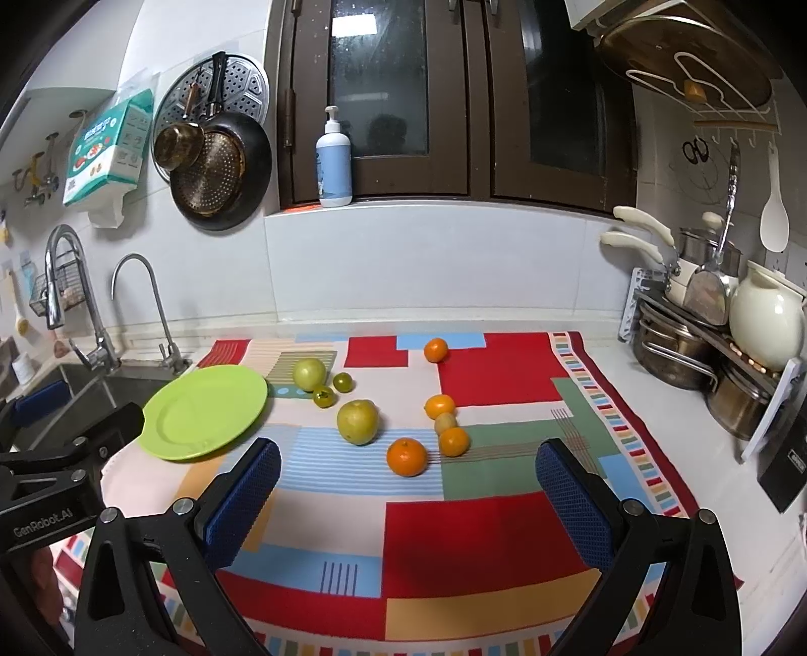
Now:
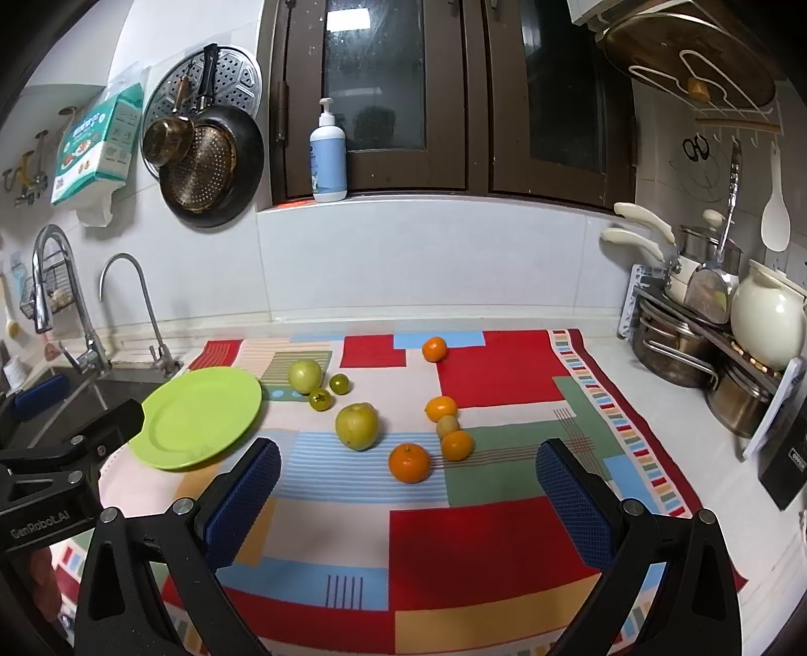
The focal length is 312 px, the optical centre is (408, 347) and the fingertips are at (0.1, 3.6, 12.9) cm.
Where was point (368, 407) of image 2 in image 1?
[369, 404]
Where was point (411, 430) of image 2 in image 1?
[409, 426]
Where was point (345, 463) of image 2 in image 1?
[345, 457]
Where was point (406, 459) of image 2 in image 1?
[403, 453]
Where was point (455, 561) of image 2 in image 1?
[448, 552]
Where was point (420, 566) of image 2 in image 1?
[414, 556]
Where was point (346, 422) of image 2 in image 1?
[347, 417]
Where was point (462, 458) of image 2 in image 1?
[458, 454]
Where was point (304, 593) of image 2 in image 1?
[300, 579]
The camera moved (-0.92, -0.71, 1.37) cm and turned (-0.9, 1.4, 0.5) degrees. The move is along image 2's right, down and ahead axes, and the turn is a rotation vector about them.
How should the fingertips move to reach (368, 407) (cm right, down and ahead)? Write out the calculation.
Match in image 1: (369, 404)
Lens distortion: small
With the camera's turn undone = (369, 404) rotated by (0.9, -1.4, -0.5) degrees = (362, 400)
Disparity in y = 400 - 407 = -7 px, too small to triangulate
Estimated depth ≈ 33.5 cm
Right of the camera ≈ -4.3 cm
Down from the camera ≈ 6.6 cm
From the fingertips = (right, down, depth) - fingertips = (-4.3, 6.6, 33.5) - (0.1, 3.6, 12.9) = (-4.4, 3.0, 20.6) cm
Is that point where the fingertips would close? no
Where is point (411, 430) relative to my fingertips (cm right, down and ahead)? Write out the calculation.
Match in image 1: (409, 426)
Lens distortion: small
With the camera's turn undone = (409, 426) rotated by (0.9, -1.4, -0.5) degrees = (402, 421)
Disparity in x = 402 - 411 = -9 px, too small to triangulate
Estimated depth ≈ 36.3 cm
Right of the camera ≈ 0.4 cm
Down from the camera ≈ 10.0 cm
From the fingertips = (right, down, depth) - fingertips = (0.4, 10.0, 36.3) - (0.1, 3.6, 12.9) = (0.3, 6.4, 23.4) cm
Is that point where the fingertips would close? no
